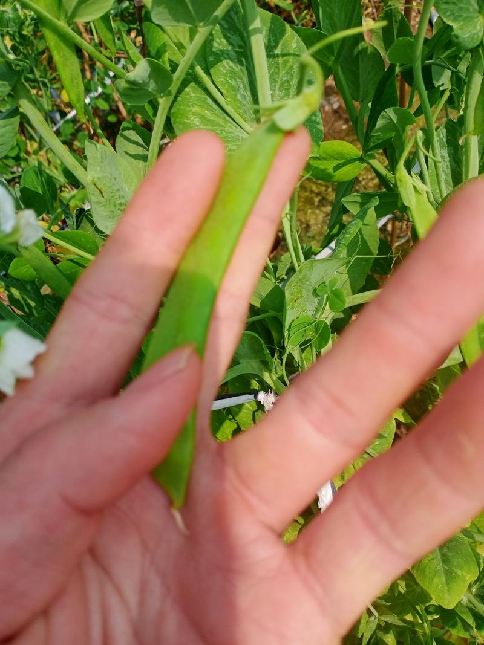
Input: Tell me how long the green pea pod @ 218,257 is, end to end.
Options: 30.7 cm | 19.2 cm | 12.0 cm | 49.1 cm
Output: 12.0 cm
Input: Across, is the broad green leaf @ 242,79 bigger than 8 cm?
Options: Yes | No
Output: No
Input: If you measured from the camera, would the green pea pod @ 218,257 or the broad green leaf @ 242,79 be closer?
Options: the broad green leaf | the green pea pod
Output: the green pea pod
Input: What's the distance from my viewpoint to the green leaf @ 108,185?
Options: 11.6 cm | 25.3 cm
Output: 25.3 cm
